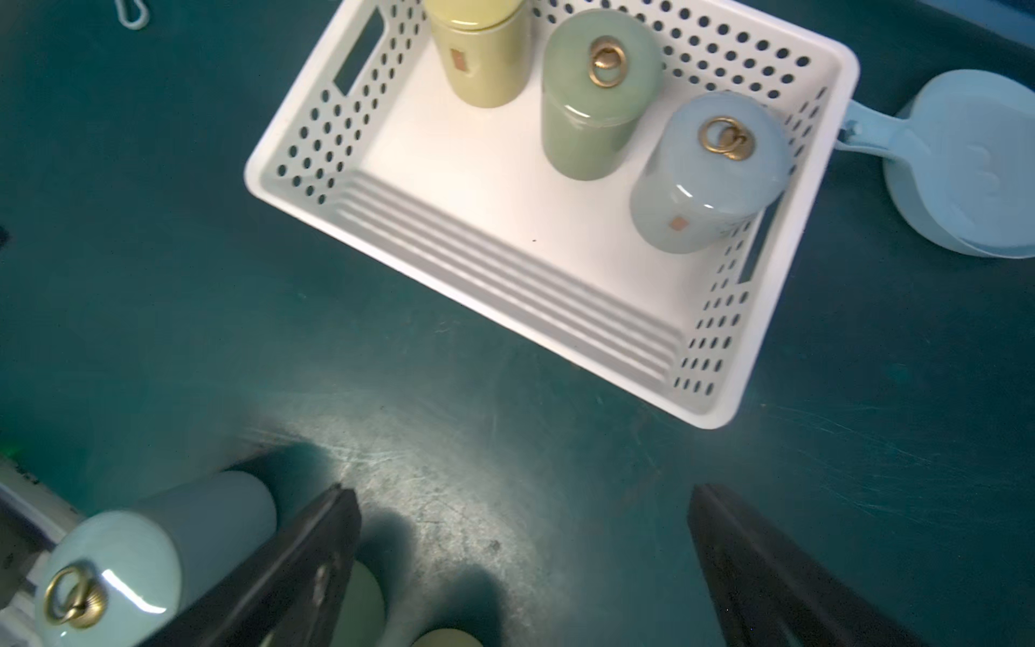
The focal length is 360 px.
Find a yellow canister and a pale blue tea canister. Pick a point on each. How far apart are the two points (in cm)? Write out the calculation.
Yellow canister: pixel (480, 30), depth ~ 25.0 cm
Pale blue tea canister: pixel (717, 171), depth ~ 22.6 cm
Offset in the image plane ~ 18.0 cm
Depth offset = 25.0 - 22.6 = 2.4 cm
Distance = sqrt(offset in the image plane**2 + depth offset**2) = sqrt(18.0**2 + 2.4**2) = 18.2 cm
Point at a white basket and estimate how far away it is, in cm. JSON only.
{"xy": [426, 178], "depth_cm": 32.3}
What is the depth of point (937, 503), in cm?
28.2
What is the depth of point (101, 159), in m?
0.334
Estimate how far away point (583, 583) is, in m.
0.278
